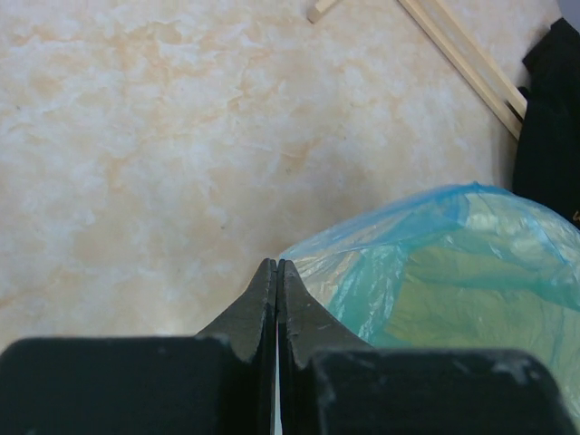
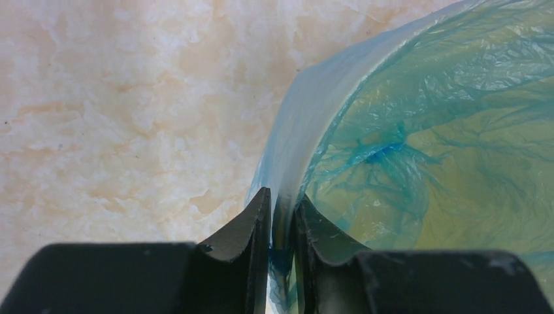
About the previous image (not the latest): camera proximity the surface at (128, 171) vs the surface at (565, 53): The surface at (128, 171).
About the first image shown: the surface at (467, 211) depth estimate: 9 inches.
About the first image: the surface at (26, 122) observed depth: 14 inches.
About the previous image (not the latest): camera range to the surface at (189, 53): 17 inches.
